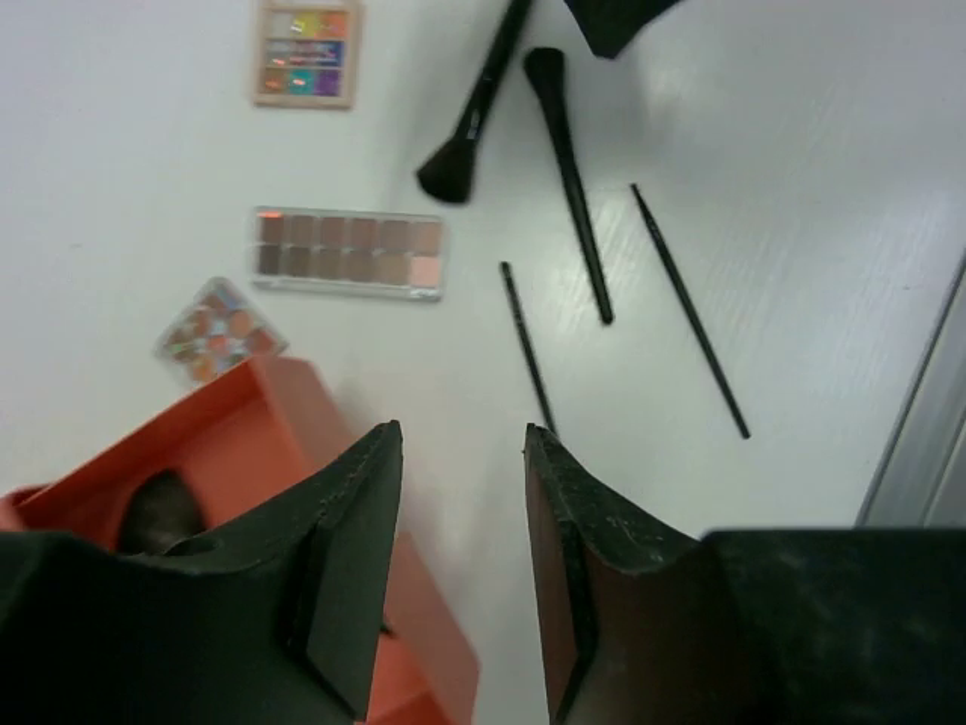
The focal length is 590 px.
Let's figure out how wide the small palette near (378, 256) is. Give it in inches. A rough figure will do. Approximately 2 inches.
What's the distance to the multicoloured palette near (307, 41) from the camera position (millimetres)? Around 386 millimetres.
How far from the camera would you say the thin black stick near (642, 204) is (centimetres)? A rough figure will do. That's 35 centimetres.
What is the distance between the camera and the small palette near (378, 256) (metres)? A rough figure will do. Depth: 0.38 metres.
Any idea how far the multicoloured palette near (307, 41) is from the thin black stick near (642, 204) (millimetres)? About 244 millimetres.
